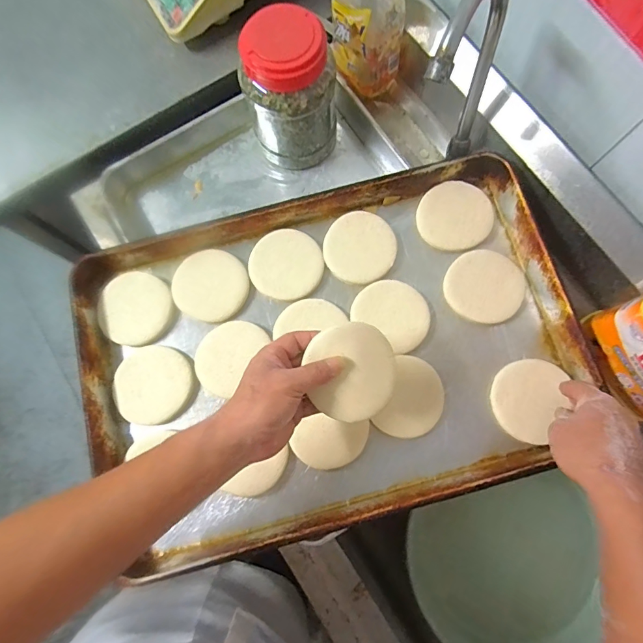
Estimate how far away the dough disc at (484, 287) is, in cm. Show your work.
Opposite edges: (442, 286), (526, 286)
Physical size ~ 11.1 cm
Size in pixels = 526 - 442 = 84 px
Focal length ~ 410 px
Distance from the camera = focal length * physical size / size in pixels = 410 * 11.1 / 84 = 54.2 cm
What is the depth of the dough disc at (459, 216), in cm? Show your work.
Opposite edges: (415, 216), (494, 216)
Physical size ~ 10.8 cm
Size in pixels = 494 - 415 = 79 px
Distance from the camera = focal length * physical size / size in pixels = 410 * 10.8 / 79 = 56.1 cm
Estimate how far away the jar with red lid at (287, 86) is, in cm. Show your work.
Opposite edges: (268, 5), (309, 168)
Physical size ~ 23.3 cm
Size in pixels = sqrt((309 - 268)**2 + (168 - 5)**2) = 168 px
Distance from the camera = focal length * physical size / size in pixels = 410 * 23.3 / 168 = 56.9 cm
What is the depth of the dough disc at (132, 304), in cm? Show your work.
Opposite edges: (98, 308), (175, 308)
Physical size ~ 10.2 cm
Size in pixels = 175 - 98 = 77 px
Distance from the camera = focal length * physical size / size in pixels = 410 * 10.2 / 77 = 54.3 cm
